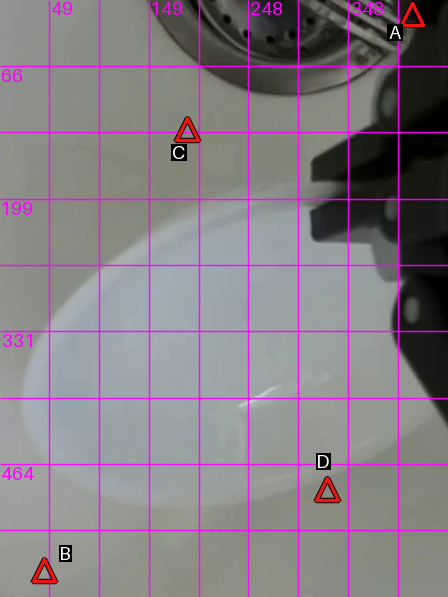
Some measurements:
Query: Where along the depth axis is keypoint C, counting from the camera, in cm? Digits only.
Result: 27.1
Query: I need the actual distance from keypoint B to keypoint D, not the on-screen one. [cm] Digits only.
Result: 10.9
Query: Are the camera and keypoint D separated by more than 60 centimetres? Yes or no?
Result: No
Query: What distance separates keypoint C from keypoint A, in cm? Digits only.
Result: 15.9
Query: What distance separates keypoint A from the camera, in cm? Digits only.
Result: 11.9
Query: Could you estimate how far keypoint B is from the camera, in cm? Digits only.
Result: 27.0
